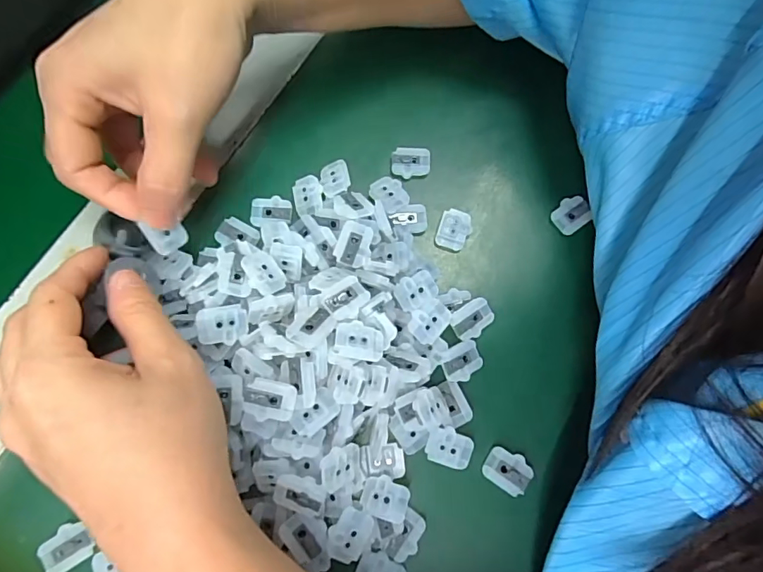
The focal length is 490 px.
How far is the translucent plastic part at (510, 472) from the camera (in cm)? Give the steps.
Edge pixels: (486, 457), (530, 483)
Actual size ≈ 2.4 cm
Size in the image = √((530 − 486)² + (483 − 457)²) = 51 px
Distance from the camera = focal length × actual size / size in the image = 490 × 2.4 / 51 = 23.1 cm
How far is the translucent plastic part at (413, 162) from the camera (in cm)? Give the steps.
Edge pixels: (390, 163), (430, 163)
Actual size ≈ 2.3 cm
Size in the image = 430 − 390 = 40 px
Distance from the camera = focal length × actual size / size in the image = 490 × 2.3 / 40 = 28.2 cm
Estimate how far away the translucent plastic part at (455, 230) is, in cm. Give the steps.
Edge pixels: (461, 211), (447, 251)
Actual size ≈ 2.3 cm
Size in the image = √((461 − 447)² + (251 − 211)²) = 42 px
Distance from the camera = focal length × actual size / size in the image = 490 × 2.3 / 42 = 26.8 cm
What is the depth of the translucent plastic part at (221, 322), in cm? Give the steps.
Edge pixels: (195, 325), (248, 325)
Actual size ≈ 2.4 cm
Size in the image = 248 − 195 = 53 px
Distance from the camera = focal length × actual size / size in the image = 490 × 2.4 / 53 = 22.2 cm
